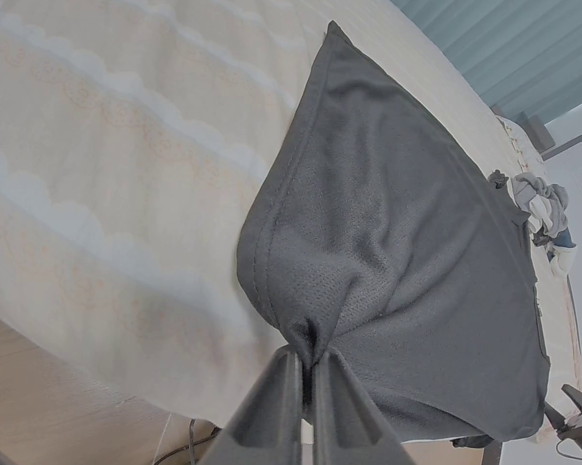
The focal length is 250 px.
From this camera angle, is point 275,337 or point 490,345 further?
point 490,345

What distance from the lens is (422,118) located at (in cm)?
29.4

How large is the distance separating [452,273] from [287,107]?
0.208m

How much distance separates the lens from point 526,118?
127.6 cm

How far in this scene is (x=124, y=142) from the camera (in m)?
0.105

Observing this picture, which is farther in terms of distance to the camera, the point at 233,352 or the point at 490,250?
the point at 490,250

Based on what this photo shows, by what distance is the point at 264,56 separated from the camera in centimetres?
18.1

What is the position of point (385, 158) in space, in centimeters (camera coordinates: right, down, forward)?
(8.3, -6.5, 20.7)

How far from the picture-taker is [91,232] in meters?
0.089

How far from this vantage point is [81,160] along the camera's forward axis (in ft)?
0.303

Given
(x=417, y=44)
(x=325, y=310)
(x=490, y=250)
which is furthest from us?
(x=417, y=44)

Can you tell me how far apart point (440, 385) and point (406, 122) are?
0.886 feet

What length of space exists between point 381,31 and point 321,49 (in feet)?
1.120

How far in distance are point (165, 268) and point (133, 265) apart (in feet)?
0.044

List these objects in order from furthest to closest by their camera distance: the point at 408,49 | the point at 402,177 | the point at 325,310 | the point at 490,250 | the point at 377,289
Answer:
the point at 408,49
the point at 490,250
the point at 402,177
the point at 377,289
the point at 325,310

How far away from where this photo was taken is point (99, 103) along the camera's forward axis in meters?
0.102

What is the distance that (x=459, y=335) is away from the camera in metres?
0.192

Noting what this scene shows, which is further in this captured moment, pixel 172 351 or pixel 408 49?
pixel 408 49

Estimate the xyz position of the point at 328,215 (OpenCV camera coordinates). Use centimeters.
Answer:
(2.2, -1.0, 14.9)

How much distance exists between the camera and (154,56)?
0.127 m

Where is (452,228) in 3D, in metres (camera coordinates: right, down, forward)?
(0.167, -0.003, 0.233)

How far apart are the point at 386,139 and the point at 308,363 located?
0.213 meters

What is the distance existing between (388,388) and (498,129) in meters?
1.370
